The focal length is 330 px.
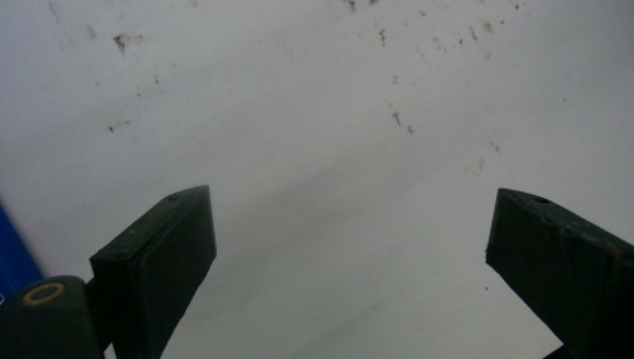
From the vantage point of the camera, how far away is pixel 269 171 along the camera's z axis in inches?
6.54

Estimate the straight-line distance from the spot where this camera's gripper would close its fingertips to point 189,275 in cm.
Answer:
5.5

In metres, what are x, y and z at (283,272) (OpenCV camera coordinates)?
(-0.017, 0.048, 0.166)

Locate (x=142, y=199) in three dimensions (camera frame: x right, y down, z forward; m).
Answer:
(-0.085, 0.010, 0.157)

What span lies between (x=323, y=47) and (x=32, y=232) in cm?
16.7

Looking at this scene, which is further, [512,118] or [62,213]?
[512,118]

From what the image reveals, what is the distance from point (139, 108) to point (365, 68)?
0.382 feet

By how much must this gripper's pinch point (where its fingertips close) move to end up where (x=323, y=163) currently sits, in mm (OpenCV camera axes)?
(-6, -16, 56)

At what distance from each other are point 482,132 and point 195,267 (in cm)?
16.6

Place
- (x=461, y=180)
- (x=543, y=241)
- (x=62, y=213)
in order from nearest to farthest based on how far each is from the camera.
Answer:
(x=543, y=241) → (x=62, y=213) → (x=461, y=180)

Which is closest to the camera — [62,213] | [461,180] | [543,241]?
[543,241]

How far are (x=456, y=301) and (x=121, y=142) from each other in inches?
7.62

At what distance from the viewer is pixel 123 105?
157 millimetres

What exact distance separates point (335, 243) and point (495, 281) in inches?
3.76

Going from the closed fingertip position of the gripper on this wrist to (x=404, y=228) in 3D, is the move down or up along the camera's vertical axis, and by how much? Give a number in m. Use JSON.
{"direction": "down", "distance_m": 0.019}

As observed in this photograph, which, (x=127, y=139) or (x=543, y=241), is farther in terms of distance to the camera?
(x=127, y=139)

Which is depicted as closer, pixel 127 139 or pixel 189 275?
pixel 189 275

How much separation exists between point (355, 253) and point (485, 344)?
9.3 cm

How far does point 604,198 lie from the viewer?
193 millimetres

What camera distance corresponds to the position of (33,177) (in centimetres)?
15.1

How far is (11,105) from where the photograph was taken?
0.150 m

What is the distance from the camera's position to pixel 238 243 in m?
0.163

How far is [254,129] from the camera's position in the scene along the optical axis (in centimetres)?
16.5

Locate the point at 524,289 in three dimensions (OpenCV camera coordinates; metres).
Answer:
(0.052, 0.028, 0.081)

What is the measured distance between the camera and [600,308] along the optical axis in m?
0.061

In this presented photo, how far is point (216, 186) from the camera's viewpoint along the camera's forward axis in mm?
162

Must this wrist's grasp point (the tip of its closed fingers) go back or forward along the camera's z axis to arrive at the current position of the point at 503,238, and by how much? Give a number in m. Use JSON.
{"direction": "back", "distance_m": 0.025}
